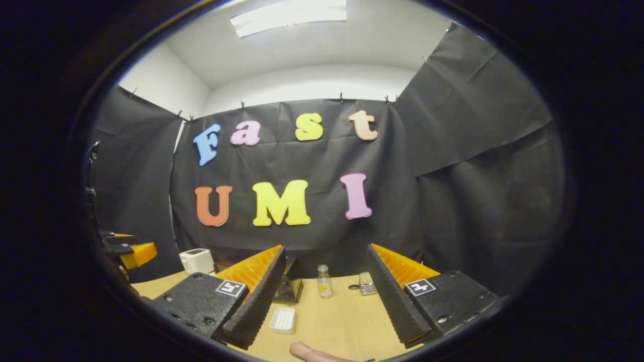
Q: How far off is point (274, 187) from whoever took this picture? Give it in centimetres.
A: About 96.4cm.
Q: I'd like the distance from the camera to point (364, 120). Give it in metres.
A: About 1.076m.
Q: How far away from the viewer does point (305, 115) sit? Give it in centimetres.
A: About 107.5cm.
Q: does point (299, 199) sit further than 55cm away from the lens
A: Yep.
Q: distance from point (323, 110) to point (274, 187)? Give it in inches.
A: About 28.5in.
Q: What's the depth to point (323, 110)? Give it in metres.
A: About 1.094m.
